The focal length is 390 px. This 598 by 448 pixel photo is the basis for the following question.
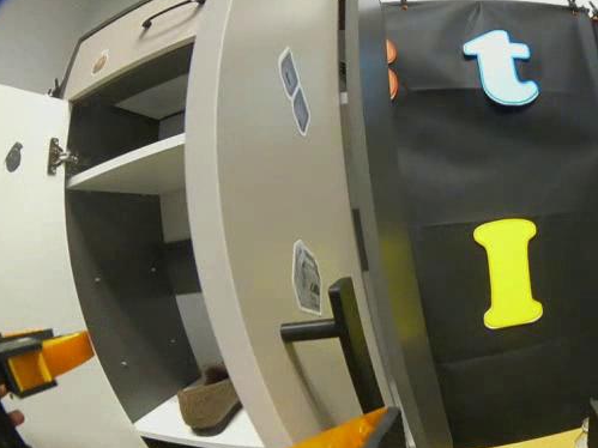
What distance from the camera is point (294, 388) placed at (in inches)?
6.34

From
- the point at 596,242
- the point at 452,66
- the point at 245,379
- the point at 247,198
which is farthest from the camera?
the point at 452,66

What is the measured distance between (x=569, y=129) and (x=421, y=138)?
0.43 metres

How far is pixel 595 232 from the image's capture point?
0.79m

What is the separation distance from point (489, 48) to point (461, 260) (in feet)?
2.30

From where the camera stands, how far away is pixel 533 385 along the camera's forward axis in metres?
0.82

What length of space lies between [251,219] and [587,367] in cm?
110.5

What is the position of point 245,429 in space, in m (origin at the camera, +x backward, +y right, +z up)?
(-0.517, -0.120, -0.337)

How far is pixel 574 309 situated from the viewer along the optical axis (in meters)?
0.80

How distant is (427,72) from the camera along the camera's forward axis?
0.95 meters

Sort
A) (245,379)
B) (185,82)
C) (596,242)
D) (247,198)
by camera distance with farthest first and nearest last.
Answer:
(596,242) > (185,82) > (247,198) > (245,379)

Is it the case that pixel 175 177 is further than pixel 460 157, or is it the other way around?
pixel 460 157

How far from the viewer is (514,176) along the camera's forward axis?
86.9 centimetres

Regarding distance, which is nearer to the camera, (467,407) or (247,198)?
(247,198)

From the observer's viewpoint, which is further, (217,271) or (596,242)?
(596,242)

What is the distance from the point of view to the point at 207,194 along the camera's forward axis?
5.59 inches

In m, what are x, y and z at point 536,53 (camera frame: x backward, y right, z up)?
(-0.872, 0.628, 0.599)

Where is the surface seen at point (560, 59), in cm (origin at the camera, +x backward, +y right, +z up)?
(-85.0, 70.3, 58.9)

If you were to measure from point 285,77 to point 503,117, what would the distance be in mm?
883

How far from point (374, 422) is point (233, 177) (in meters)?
0.12

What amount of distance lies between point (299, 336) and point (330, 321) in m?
0.02

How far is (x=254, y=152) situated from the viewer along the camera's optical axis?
177 mm

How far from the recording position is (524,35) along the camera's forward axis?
887 mm
